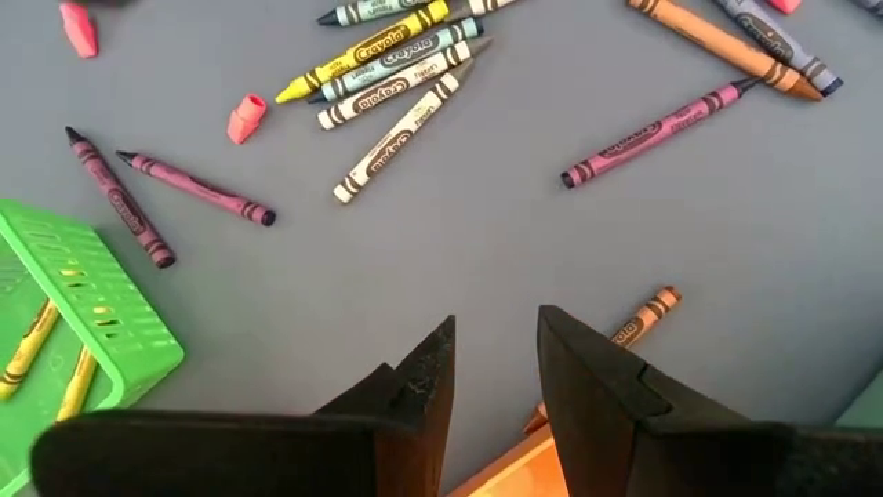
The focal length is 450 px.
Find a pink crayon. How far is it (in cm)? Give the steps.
Location: (642, 140)
Edges: (565, 183), (756, 78)
Apparent span = sqrt((756 - 565)^2 + (183 - 78)^2) = 218 px
Real span: about 9.2 cm
Depth = focal length * real span / apparent span = 450 * 9.2 / 218 = 19.0 cm
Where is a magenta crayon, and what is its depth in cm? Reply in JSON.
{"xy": [157, 170], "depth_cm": 22.2}
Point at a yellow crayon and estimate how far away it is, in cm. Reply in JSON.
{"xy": [311, 82], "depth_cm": 21.2}
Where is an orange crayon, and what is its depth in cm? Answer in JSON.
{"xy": [715, 40], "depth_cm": 19.0}
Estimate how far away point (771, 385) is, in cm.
19.2
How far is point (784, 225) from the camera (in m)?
0.192
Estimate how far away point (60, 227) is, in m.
0.207
